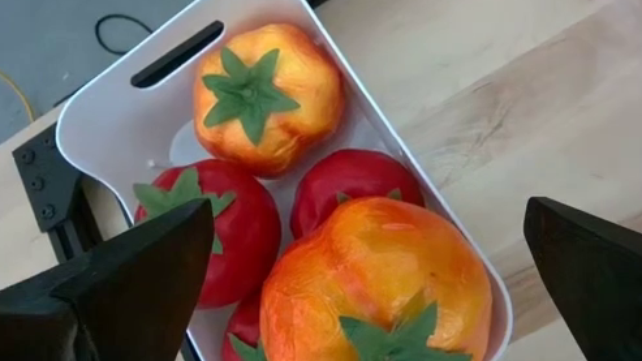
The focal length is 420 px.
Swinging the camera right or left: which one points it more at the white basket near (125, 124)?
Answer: left
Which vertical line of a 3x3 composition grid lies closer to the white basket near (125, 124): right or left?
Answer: left
